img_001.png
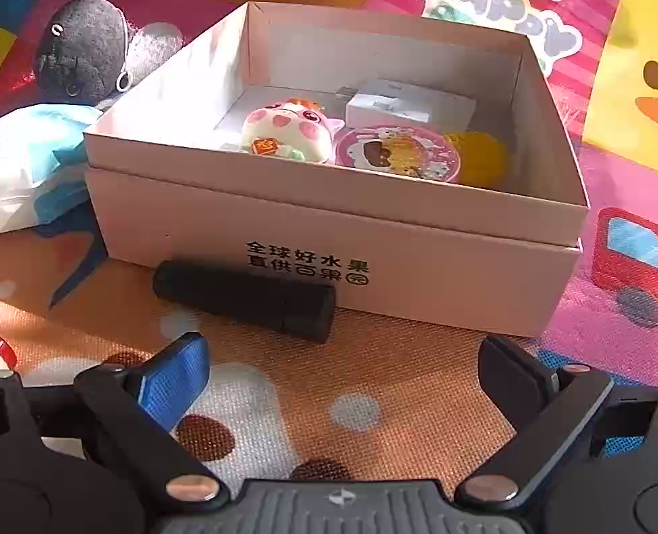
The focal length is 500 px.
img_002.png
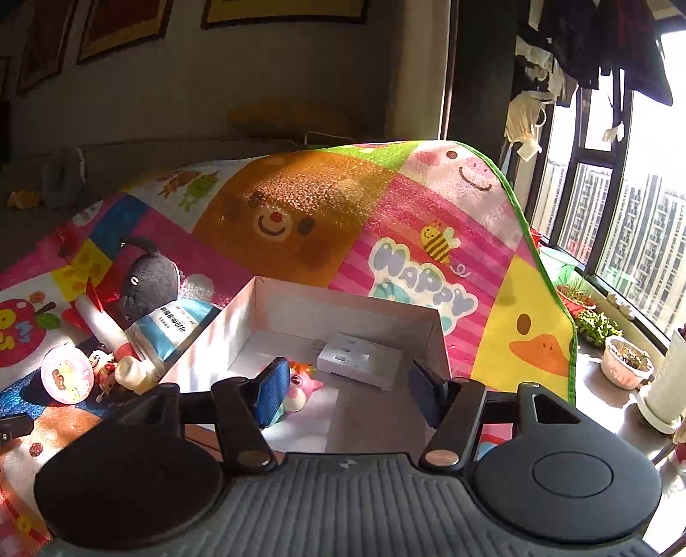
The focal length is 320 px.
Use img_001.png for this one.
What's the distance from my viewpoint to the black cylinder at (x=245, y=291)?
20cm from the camera.
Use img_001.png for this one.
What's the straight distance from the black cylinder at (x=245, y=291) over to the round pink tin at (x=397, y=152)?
Around 9cm.
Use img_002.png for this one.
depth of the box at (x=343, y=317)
It's about 33cm away.
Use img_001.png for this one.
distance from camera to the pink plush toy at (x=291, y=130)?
Its depth is about 25cm.
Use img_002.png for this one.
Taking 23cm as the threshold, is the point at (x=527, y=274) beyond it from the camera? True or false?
True.
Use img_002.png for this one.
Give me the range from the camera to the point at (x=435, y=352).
Maybe 29cm.
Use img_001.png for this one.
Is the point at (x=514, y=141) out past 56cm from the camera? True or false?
False.
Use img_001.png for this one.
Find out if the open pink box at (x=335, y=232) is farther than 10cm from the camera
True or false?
True.
